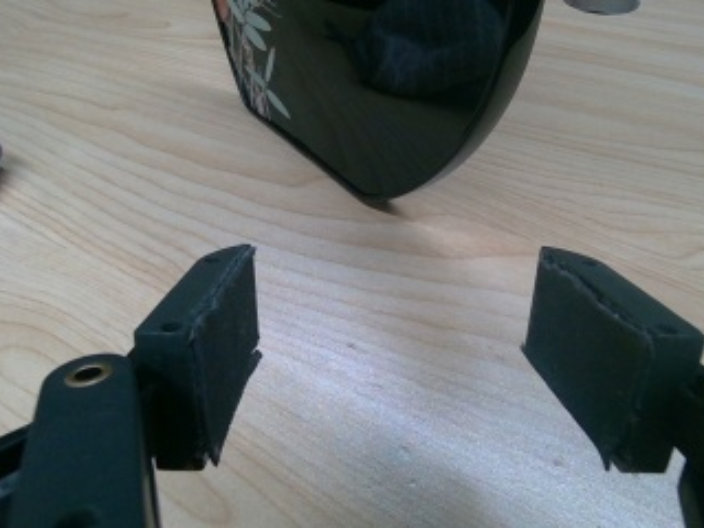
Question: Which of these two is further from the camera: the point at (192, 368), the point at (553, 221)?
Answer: That's the point at (553, 221).

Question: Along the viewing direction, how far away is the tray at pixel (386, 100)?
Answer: Its depth is about 6.4 inches.

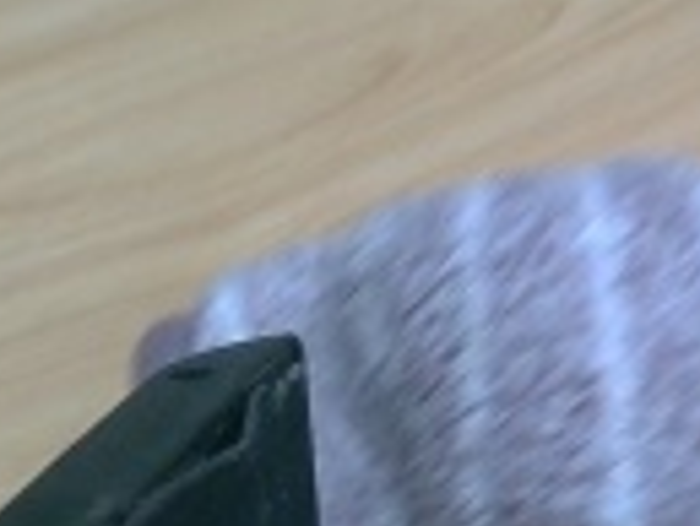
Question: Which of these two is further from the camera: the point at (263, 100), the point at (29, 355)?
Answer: That's the point at (263, 100).

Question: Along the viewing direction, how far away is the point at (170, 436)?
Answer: Its depth is about 3.4 inches.

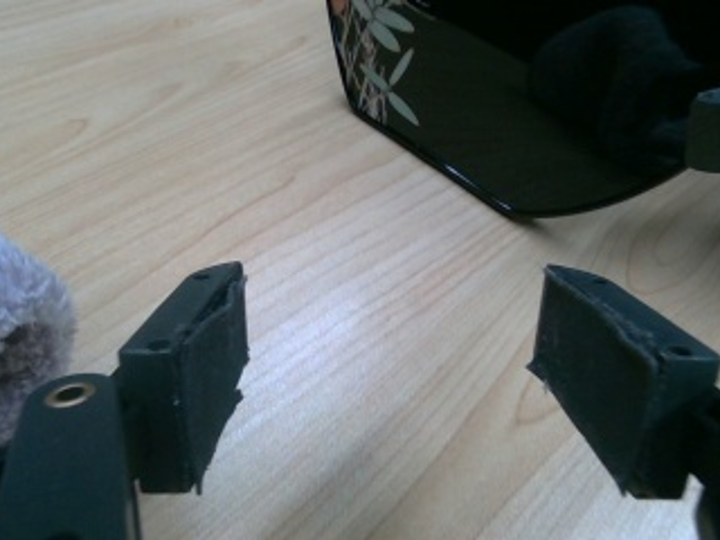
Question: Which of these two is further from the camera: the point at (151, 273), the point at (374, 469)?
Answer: That's the point at (151, 273).

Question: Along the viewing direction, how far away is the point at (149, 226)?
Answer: Its depth is about 7.2 inches.

